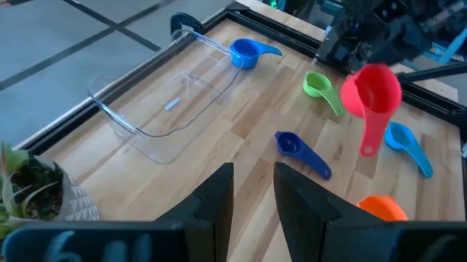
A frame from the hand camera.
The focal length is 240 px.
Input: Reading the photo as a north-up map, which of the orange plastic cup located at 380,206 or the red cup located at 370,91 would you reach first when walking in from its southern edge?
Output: the orange plastic cup
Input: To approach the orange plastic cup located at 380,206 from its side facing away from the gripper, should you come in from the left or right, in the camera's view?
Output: right
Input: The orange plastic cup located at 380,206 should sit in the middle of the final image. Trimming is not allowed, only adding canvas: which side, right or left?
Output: right
